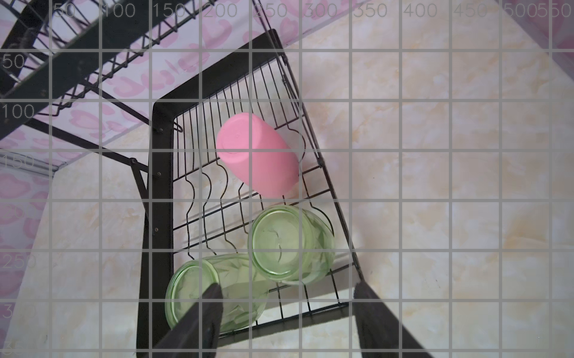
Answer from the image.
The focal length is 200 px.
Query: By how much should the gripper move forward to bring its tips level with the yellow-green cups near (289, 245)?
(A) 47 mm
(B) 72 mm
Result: (B)
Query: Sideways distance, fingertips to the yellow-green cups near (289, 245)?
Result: Right: 5 mm
